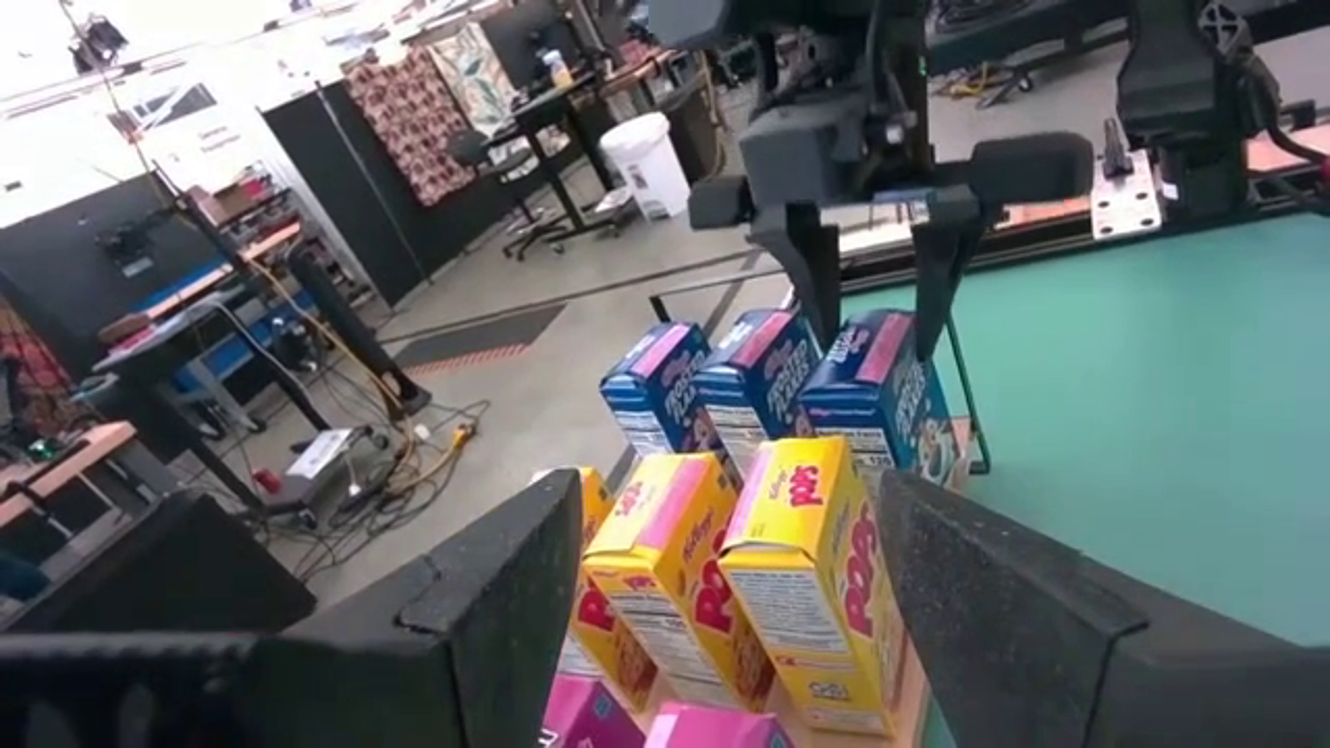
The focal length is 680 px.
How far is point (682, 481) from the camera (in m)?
0.31
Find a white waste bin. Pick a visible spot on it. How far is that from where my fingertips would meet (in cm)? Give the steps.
Where the fingertips would meet: at (733, 498), depth: about 11.0 cm
White waste bin: at (634, 144), depth: about 420.3 cm
Forward = object depth - fingertip depth = 420.3 - 11.0 = 409.3 cm
Right of the fingertips: about -23.4 cm
Down from the fingertips: about -149.5 cm
Straight-line distance = sqrt(forward^2 + right^2 + down^2) = sqrt(409.3^2 + (-23.4)^2 + (-149.5)^2) = 436.4 cm
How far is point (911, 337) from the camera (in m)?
0.34
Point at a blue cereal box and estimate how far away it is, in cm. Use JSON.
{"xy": [759, 364], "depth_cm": 38.2}
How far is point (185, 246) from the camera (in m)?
2.87
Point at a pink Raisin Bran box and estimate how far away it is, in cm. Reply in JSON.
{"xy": [578, 713], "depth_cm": 23.6}
